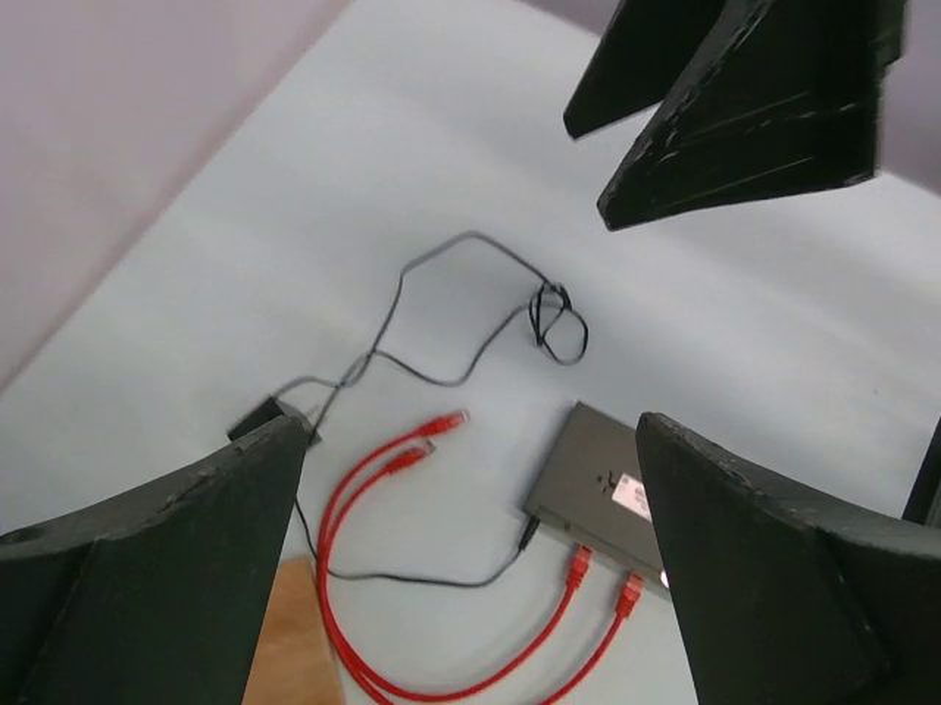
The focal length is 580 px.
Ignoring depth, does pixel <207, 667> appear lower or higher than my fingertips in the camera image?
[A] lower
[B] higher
A
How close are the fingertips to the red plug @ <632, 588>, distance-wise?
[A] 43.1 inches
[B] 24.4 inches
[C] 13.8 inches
C
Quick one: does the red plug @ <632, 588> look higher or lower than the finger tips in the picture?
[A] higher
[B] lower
B
